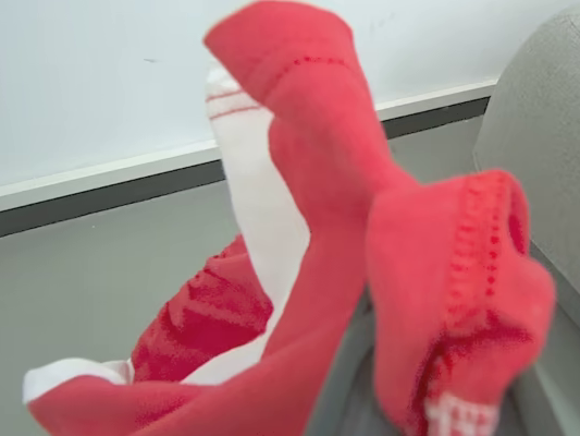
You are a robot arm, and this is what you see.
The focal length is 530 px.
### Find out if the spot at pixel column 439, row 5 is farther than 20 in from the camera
Yes

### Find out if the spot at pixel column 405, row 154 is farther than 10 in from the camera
Yes

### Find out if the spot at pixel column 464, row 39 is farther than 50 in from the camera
No

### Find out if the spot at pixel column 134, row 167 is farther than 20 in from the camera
Yes

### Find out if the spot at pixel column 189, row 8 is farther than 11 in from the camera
Yes

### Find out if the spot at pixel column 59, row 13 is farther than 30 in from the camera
No

